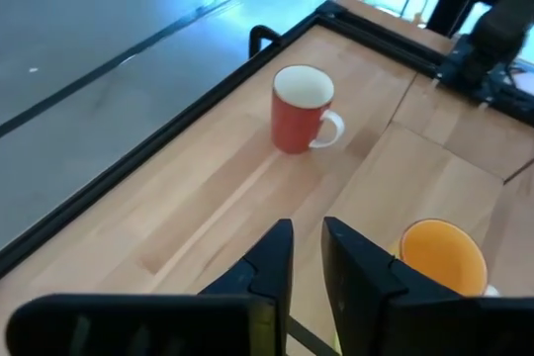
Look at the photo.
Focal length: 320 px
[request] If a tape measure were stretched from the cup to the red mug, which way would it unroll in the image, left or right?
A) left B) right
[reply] A
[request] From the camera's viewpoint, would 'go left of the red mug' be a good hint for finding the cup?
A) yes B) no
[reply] B
